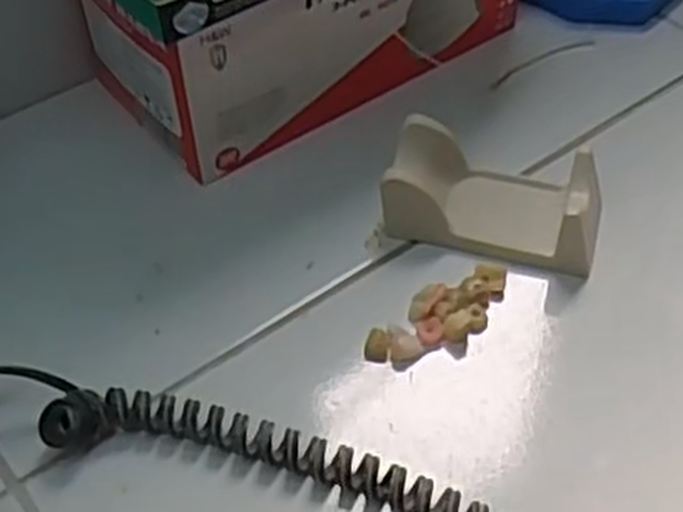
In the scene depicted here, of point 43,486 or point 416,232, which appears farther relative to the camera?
point 416,232

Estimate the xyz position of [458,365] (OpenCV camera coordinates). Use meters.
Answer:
(0.047, 0.043, 0.383)

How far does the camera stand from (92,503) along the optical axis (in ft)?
1.140

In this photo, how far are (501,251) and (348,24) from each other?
0.401 feet

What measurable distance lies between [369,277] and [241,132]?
91 mm

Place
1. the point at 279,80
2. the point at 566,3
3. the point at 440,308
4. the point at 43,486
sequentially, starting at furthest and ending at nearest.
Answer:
the point at 566,3 → the point at 279,80 → the point at 440,308 → the point at 43,486

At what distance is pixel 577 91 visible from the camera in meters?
0.494

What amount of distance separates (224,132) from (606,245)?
0.572ft

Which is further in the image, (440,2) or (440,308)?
(440,2)

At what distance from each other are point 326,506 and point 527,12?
30.6cm

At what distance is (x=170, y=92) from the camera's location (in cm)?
42.1

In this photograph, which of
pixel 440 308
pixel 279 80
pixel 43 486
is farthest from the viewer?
pixel 279 80

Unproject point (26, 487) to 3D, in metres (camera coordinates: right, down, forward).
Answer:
(-0.114, 0.084, 0.352)

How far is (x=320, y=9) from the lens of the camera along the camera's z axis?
0.422 metres

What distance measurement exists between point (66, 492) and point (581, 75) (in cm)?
32.1

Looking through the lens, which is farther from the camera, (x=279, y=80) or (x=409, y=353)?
(x=279, y=80)

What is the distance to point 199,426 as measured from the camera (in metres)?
0.357

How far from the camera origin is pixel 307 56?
1.430 feet

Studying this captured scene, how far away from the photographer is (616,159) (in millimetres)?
446

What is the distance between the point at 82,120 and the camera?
1.583 feet

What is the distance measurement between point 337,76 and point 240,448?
18.7cm

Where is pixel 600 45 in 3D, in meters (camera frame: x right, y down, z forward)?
(0.135, -0.109, 0.507)

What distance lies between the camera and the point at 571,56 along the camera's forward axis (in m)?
0.503
